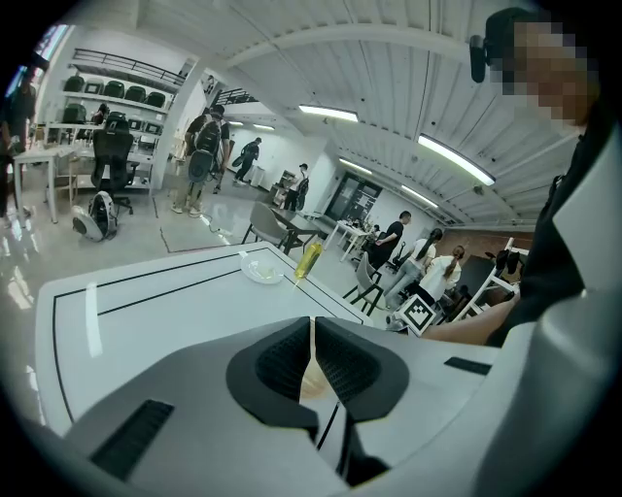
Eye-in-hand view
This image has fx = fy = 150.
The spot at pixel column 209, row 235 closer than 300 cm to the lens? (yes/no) yes
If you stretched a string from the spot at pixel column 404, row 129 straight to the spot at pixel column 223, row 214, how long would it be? Best guess: 383.4 cm.
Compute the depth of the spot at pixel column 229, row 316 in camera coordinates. I'd estimate 29.0 cm.
